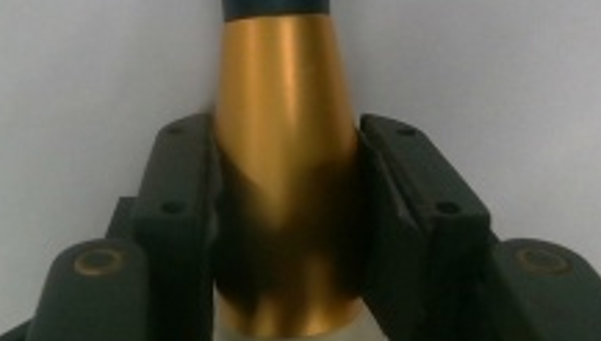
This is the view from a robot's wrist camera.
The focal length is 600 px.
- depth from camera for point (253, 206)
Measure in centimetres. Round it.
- 8 cm
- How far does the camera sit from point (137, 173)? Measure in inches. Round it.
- 4 in
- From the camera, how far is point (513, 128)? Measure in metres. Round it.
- 0.12 m
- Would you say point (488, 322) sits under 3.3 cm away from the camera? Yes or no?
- no
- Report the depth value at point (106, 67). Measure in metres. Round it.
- 0.11 m
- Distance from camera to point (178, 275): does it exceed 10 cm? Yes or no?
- no
